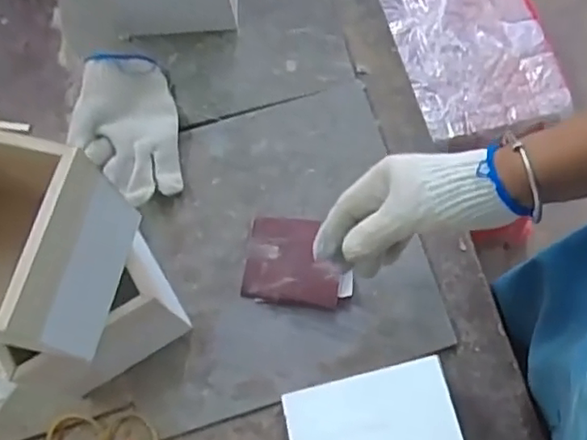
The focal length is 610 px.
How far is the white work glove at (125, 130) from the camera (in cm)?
62.8
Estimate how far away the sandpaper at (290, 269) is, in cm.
59.4
